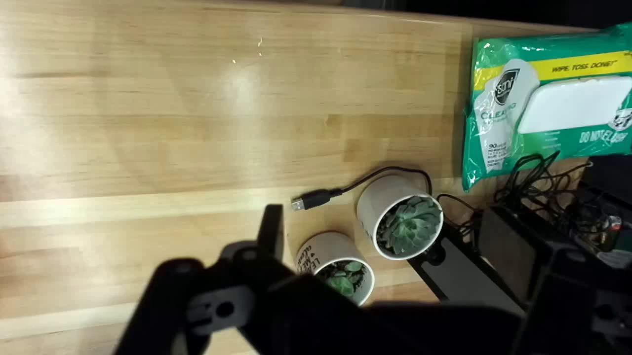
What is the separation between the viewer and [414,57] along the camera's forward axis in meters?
0.358

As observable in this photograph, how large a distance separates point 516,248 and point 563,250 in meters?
0.016

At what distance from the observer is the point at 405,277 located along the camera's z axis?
49.3 cm

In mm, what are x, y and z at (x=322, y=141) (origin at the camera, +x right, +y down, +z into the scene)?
(6, -37, 370)

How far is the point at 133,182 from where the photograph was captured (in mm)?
337

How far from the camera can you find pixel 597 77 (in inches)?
15.55

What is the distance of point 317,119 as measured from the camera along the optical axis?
359 millimetres

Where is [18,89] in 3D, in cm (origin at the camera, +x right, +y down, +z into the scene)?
(-23.3, -6.9, 28.3)

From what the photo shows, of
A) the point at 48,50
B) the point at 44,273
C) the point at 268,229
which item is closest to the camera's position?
the point at 268,229

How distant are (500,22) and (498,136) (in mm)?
118

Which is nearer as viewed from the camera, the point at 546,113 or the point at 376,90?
the point at 376,90

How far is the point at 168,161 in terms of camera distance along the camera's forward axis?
0.337 metres

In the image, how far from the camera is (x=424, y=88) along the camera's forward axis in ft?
1.233

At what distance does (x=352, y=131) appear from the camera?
1.229ft

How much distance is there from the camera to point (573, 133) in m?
0.423

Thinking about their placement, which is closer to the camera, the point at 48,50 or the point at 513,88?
the point at 48,50

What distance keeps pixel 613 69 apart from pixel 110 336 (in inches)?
24.61

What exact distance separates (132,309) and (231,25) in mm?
316

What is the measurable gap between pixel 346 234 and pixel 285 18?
0.804ft

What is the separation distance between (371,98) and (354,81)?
0.026m

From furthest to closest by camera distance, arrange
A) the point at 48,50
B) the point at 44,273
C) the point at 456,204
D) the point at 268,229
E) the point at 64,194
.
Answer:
the point at 456,204 → the point at 44,273 → the point at 64,194 → the point at 48,50 → the point at 268,229

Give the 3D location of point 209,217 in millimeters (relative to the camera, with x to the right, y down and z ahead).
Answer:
(-110, 41, 373)

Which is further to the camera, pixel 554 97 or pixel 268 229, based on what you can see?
pixel 554 97
